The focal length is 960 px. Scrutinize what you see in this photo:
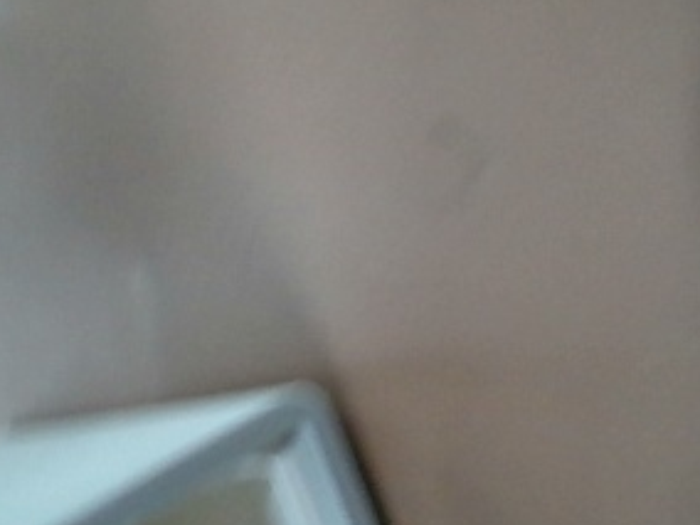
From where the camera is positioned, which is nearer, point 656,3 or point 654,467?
point 656,3

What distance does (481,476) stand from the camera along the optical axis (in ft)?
0.997

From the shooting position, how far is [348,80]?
0.961 feet

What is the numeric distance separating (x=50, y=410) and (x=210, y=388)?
0.180 m

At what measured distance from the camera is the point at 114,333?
45.0 cm

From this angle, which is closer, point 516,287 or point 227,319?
point 516,287

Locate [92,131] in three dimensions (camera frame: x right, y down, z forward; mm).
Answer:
(-113, -57, 409)

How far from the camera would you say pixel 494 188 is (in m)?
0.267

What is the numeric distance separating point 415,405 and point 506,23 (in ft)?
0.418

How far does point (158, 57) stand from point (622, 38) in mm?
189

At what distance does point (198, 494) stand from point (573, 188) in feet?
0.503

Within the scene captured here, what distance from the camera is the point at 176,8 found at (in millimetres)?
342

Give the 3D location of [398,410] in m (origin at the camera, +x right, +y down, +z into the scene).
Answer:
(0.015, 0.049, 0.322)

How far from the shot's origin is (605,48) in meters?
0.232

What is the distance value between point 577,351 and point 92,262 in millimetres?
259

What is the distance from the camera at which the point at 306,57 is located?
0.991ft

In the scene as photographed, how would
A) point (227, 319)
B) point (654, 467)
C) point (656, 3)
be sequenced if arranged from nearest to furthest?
point (656, 3) < point (654, 467) < point (227, 319)

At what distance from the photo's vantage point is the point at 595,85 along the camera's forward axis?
236 mm

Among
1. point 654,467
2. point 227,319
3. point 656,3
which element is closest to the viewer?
point 656,3

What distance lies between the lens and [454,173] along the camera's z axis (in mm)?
275

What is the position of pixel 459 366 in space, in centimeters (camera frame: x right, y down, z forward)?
(3.2, 3.1, 29.6)

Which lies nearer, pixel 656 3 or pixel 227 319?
pixel 656 3
